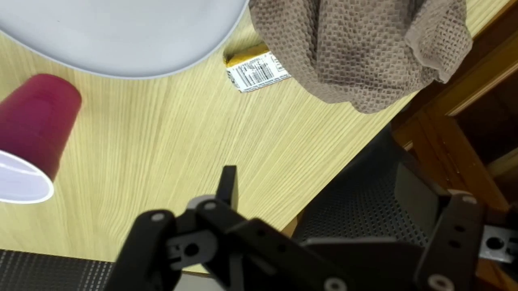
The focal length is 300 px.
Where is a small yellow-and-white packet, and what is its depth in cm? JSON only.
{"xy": [259, 71], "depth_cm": 29.4}
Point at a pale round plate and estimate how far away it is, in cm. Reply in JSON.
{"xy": [121, 32], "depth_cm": 28.7}
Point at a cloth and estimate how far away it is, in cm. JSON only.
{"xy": [360, 52], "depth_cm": 22.4}
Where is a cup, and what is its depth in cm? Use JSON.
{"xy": [39, 117], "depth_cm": 28.6}
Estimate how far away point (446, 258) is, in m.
0.08
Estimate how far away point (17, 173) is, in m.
0.31
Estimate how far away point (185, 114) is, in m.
0.37
